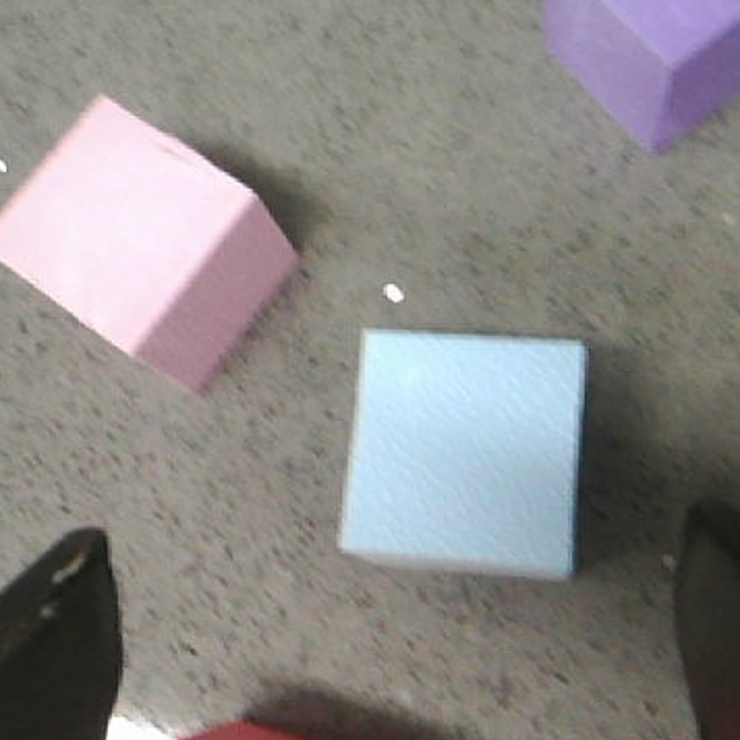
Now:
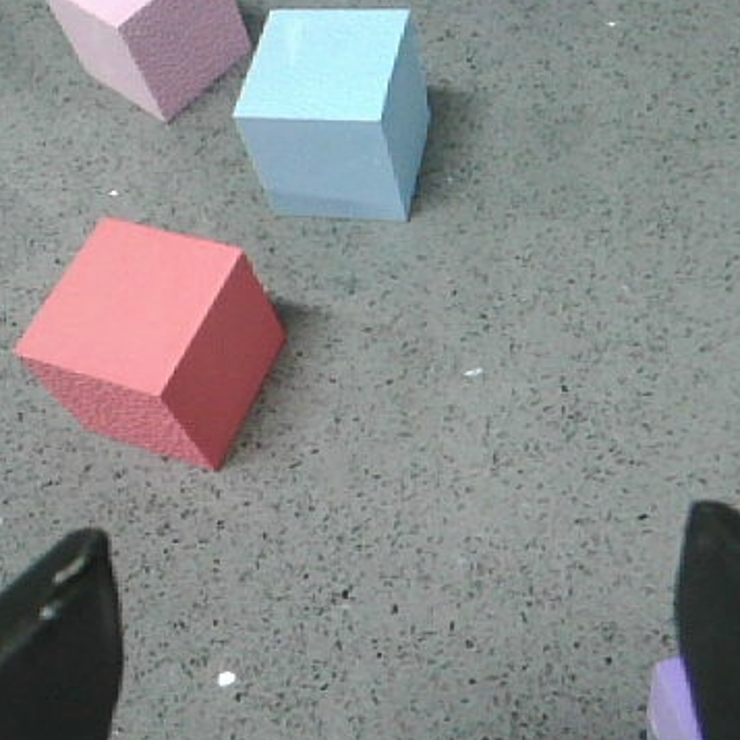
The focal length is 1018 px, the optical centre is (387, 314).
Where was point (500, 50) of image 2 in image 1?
[663, 272]
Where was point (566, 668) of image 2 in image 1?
out of view
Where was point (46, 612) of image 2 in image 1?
on the gripper
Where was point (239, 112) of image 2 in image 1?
[349, 545]
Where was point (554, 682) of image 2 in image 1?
out of view
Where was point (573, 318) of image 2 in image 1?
out of view
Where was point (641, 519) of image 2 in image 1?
out of view
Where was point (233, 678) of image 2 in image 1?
out of view
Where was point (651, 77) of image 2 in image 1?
out of view
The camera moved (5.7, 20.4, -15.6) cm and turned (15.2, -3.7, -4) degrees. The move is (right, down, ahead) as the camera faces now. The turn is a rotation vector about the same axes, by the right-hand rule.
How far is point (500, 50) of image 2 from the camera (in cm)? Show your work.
Same point in image 1: (663, 272)
Lens distortion: small
Without the rotation = (663, 272) rotated by (-15.2, 3.7, 4) degrees = (737, 571)
Parallax in y = 571 − 50 = 521 px
Pixels from centre = 571 − 314 = 257 px
Depth = (focal length × move down − pixels from centre × move ahead) ÷ parallax = (1018 × 20.4 − 257 × (-15.6)) ÷ 521 = (20767.2 − (-4009.2)) ÷ 521 = 24776.4 ÷ 521 = 47.6 cm
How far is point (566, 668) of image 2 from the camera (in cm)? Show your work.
Same point in image 1: out of view, so can't triangulate
Depth by eye ≈ 32.2 cm
